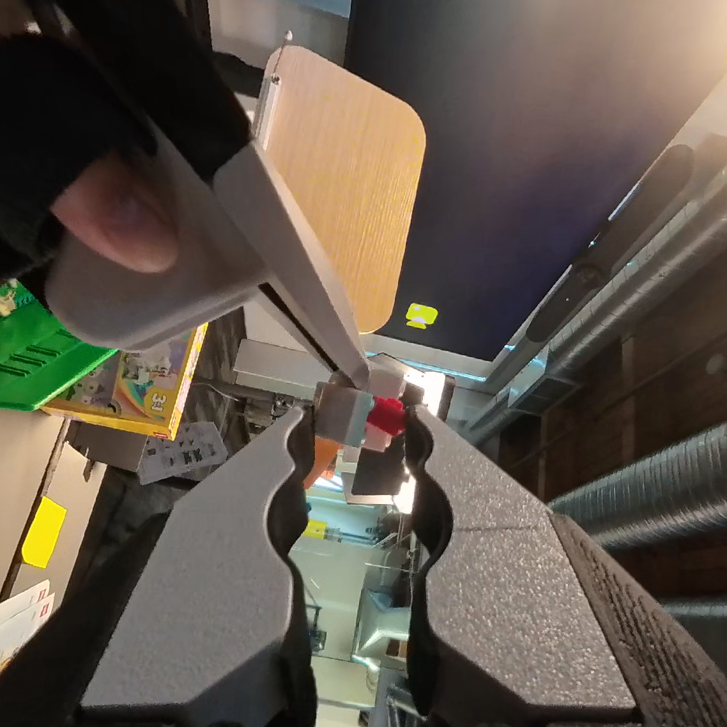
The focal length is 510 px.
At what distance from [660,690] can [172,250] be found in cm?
12.2

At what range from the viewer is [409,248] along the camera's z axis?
6.960 ft

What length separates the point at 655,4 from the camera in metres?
1.389

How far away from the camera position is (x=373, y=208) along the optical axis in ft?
2.516

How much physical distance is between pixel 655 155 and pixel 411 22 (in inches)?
31.98

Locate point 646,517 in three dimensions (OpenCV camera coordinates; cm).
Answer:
(141.7, 78.6, 248.0)

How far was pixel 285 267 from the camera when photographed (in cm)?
12.8

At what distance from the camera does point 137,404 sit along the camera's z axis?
22.67 inches

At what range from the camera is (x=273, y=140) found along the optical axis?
721mm

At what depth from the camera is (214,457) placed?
2.612 m

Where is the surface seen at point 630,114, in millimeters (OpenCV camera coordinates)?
(745, -670, 1598)

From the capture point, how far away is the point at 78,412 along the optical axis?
0.561 meters

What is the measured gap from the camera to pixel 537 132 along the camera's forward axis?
167.3 centimetres

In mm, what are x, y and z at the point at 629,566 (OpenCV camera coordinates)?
(1821, 1400, 3324)

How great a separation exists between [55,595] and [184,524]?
0.715 m
